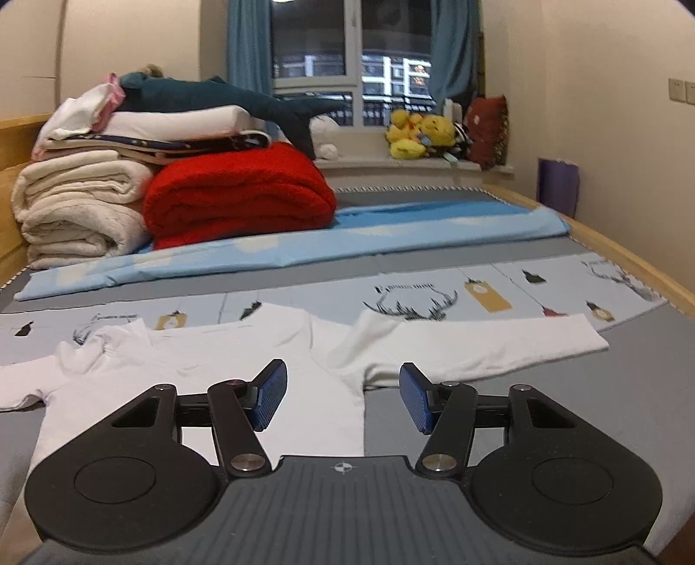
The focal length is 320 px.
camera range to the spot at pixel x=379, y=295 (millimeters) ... 620
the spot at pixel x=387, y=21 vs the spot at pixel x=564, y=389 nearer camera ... spot at pixel x=564, y=389
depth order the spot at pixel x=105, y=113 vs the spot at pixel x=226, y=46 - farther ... spot at pixel x=226, y=46
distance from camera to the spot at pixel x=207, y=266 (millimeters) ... 733
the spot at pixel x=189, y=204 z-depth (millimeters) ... 819
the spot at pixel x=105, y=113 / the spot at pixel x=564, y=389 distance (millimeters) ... 1380
